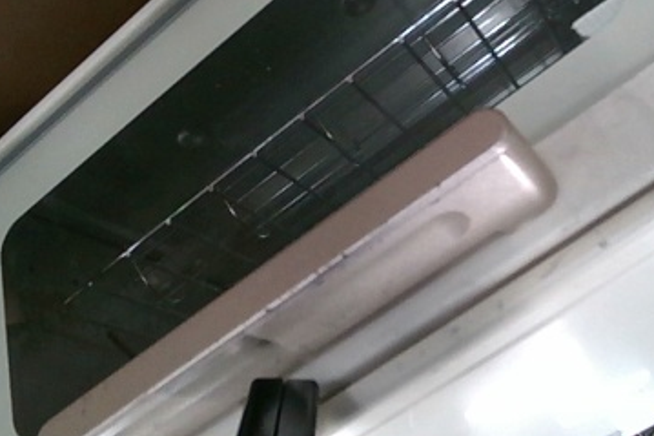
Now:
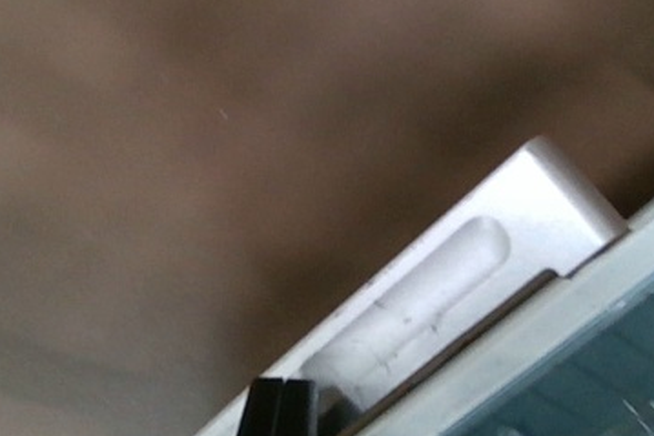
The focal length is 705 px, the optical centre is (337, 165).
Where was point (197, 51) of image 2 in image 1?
out of view
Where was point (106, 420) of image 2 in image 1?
out of view
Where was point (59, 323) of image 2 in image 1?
out of view
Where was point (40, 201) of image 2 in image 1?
out of view
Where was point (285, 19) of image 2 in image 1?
out of view
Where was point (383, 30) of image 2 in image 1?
out of view
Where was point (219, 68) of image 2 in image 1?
out of view
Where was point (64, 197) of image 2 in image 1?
out of view
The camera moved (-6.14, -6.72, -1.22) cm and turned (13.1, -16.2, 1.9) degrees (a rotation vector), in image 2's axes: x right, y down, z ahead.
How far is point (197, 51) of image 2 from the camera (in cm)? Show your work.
Match in image 1: out of view, so can't triangulate
Depth by eye ≈ 23.1 cm
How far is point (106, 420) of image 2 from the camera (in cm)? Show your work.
Match in image 1: out of view, so can't triangulate
Depth by eye ≈ 32.3 cm
